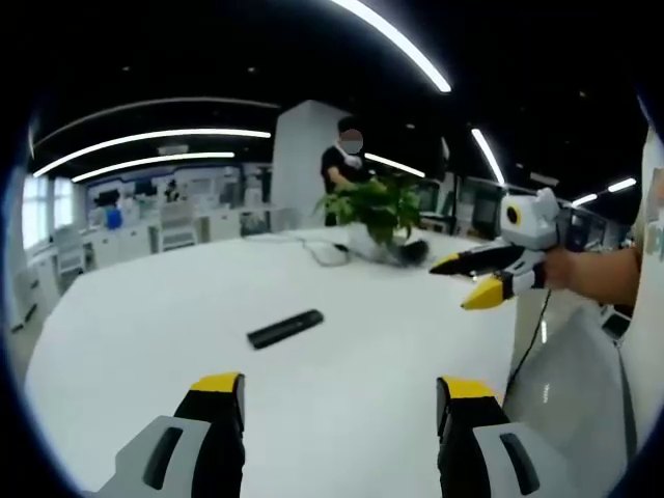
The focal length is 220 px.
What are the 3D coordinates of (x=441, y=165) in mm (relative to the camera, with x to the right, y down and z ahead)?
(926, -960, 1753)

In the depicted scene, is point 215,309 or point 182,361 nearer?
point 182,361

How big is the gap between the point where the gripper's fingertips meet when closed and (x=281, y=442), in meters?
0.16

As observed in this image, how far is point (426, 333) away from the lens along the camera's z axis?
1.280 ft

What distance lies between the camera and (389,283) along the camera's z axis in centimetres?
61.3

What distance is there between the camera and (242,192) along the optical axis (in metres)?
3.50

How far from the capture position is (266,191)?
3.72m

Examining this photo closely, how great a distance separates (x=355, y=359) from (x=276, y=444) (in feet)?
0.59

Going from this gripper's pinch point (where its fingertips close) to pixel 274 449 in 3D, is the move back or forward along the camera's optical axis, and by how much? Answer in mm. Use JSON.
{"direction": "forward", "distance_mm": 41}

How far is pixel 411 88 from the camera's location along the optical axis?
7.662 feet

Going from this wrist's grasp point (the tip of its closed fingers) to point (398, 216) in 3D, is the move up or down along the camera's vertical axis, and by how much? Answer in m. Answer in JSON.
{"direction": "up", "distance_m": 0.225}

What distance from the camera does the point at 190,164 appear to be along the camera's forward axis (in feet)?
9.19

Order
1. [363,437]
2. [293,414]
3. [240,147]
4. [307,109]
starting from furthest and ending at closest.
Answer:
[240,147] → [307,109] → [293,414] → [363,437]

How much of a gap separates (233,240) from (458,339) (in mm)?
1043

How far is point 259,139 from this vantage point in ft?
10.95

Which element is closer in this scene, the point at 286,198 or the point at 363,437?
the point at 363,437

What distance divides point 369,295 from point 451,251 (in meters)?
0.75

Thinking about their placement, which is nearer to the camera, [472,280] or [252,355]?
[252,355]

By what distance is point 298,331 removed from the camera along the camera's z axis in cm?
37.6

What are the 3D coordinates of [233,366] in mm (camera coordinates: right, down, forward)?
(-162, 147, 275)

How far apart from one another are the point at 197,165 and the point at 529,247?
13.804ft

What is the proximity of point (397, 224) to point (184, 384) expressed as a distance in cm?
73.4

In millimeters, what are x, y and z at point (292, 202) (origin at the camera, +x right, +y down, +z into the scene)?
(-776, -998, 3214)

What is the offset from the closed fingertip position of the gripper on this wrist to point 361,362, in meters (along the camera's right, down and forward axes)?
(0.031, 0.094, 0.190)

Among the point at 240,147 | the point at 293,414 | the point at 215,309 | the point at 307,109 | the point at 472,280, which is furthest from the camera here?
the point at 240,147

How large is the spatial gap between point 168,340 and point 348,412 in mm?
330

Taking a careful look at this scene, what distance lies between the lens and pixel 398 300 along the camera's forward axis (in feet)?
1.71
